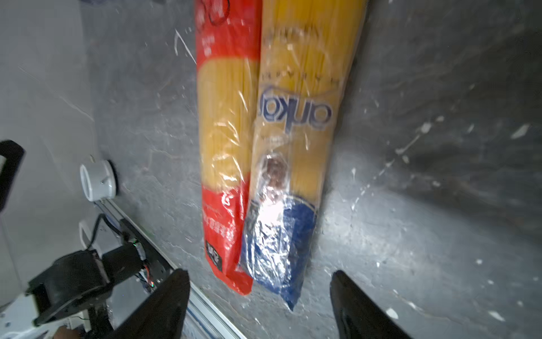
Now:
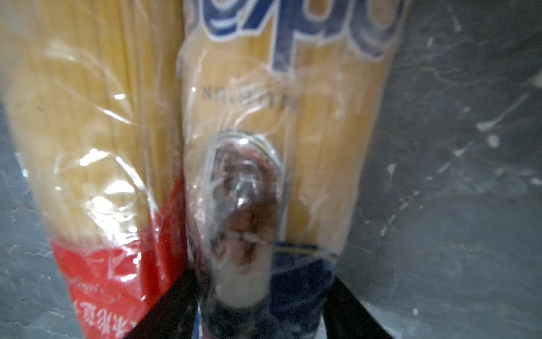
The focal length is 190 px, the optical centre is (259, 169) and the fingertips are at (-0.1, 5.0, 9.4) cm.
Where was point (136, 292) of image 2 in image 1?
[231, 214]
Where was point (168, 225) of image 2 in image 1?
[246, 186]
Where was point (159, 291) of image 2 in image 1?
[240, 216]
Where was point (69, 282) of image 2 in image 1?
[206, 208]
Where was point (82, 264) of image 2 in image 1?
[213, 198]
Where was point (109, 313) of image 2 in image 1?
[220, 224]
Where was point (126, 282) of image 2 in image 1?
[228, 209]
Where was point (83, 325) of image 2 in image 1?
[208, 228]
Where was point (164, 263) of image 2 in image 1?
[243, 204]
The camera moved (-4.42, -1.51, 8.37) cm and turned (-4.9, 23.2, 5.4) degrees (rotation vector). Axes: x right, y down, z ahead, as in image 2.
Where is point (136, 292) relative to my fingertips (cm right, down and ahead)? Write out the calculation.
Same point in image 1: (231, 214)
Lens distortion: small
Corrected for the turn = (231, 214) rotated by (4.9, -23.2, -5.4) degrees = (148, 209)
Parallax in y = 209 − 292 = -83 px
Pixels from centre = 209 − 169 = 40 px
Depth = (focal length × move down − pixels from centre × move ahead) / parallax = (190 × (-1.51) − 40 × 8.37) / (-83) = (-286.9 − 334.8) / (-83) = -621.7 / (-83) = 7.5 cm
Right of the camera ≈ -4.8 cm
Down from the camera ≈ 4.5 cm
Offset = (right, down, depth) − fingertips = (-4.8, 4.5, 7.5) − (-0.1, 5.0, 9.4) = (-4.7, -0.5, -1.9) cm
Between the fingers? maybe
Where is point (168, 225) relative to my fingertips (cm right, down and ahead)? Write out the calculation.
Same point in image 1: (246, 186)
Lens distortion: small
Corrected for the turn = (246, 186) rotated by (4.9, -23.2, -5.4) degrees = (163, 176)
Parallax in y = 176 − 225 = -49 px
Pixels from centre = 176 − 169 = 7 px
Depth = (focal length × move down − pixels from centre × move ahead) / parallax = (190 × (-1.51) − 7 × 8.37) / (-49) = (-286.9 − 58.59) / (-49) = -345.49 / (-49) = 7.1 cm
Right of the camera ≈ -3.3 cm
Down from the camera ≈ 1.9 cm
Offset = (right, down, depth) − fingertips = (-3.3, 1.9, 7.1) − (-0.1, 5.0, 9.4) = (-3.2, -3.1, -2.3) cm
Between the fingers? no
